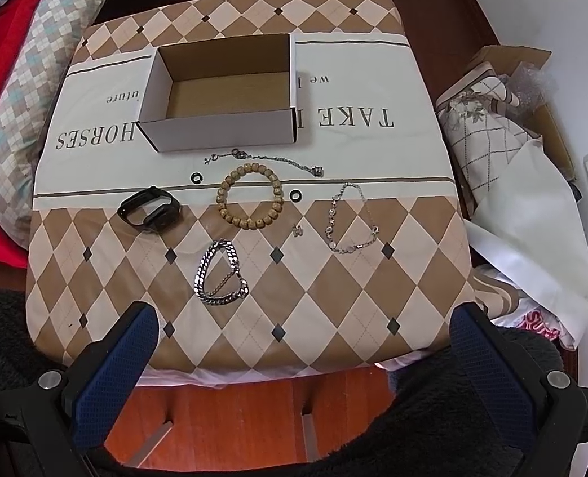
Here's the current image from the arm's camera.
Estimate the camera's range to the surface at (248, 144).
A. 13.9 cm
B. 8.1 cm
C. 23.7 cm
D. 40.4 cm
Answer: D
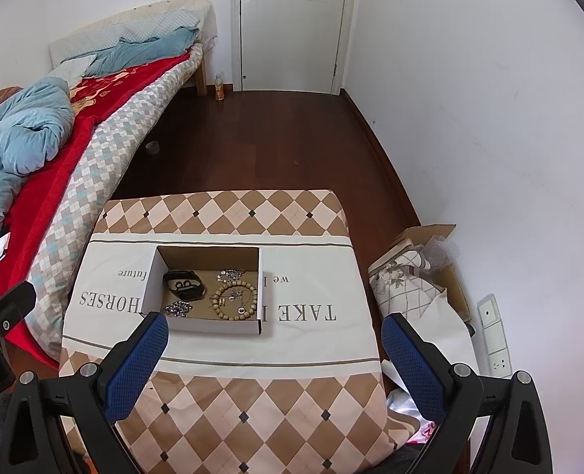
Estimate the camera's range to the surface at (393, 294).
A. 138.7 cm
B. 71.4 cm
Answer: B
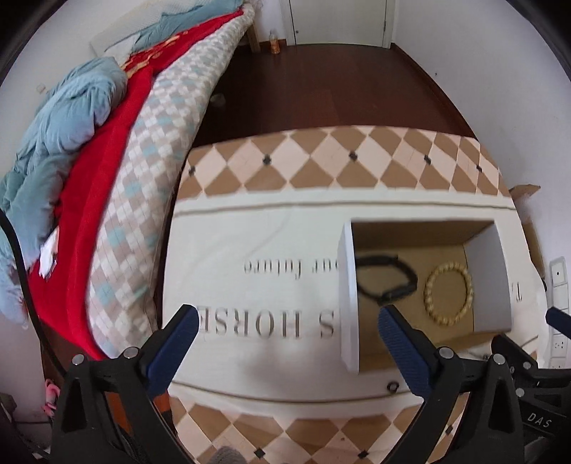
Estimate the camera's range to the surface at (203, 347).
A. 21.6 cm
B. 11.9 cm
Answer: A
